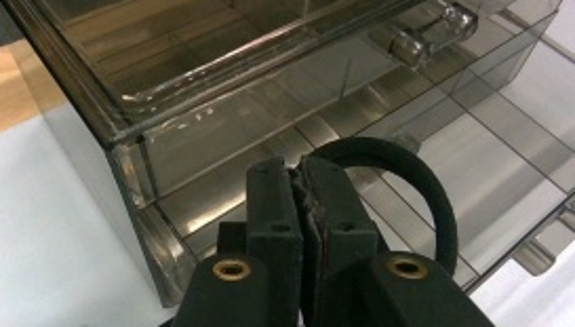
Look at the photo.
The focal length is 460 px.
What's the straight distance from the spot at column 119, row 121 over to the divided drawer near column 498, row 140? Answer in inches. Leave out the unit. 8.4
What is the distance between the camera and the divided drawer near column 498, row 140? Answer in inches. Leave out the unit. 10.0
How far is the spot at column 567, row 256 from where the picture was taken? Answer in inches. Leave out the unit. 8.5
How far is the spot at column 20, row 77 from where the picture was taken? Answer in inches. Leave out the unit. 11.0
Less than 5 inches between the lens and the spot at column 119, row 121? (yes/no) Yes.
